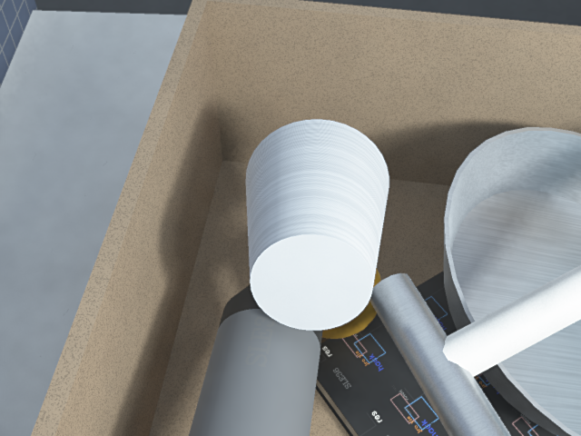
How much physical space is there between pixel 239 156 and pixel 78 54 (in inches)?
8.93

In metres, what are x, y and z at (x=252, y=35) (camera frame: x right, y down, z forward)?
(-0.028, -0.134, 0.524)

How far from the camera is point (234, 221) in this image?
59.6 centimetres

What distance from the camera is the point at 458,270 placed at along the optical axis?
47.2 cm

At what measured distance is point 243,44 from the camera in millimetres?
532

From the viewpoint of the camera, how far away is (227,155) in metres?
0.631

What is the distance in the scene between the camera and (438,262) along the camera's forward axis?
57.2 cm

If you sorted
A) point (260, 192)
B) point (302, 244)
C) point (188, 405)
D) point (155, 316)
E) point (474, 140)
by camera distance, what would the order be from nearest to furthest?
point (302, 244) → point (260, 192) → point (155, 316) → point (188, 405) → point (474, 140)

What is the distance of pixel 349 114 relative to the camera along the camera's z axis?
1.879 feet

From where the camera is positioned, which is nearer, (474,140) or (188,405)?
(188,405)

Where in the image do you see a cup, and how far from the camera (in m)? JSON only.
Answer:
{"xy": [314, 222], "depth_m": 0.357}

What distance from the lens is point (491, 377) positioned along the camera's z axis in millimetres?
424

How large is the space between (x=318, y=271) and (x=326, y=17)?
0.718 feet

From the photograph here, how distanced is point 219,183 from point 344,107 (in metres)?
0.131

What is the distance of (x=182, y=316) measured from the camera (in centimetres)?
53.9

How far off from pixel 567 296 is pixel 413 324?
81 millimetres

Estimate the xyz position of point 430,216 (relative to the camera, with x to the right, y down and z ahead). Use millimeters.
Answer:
(118, -1, 601)
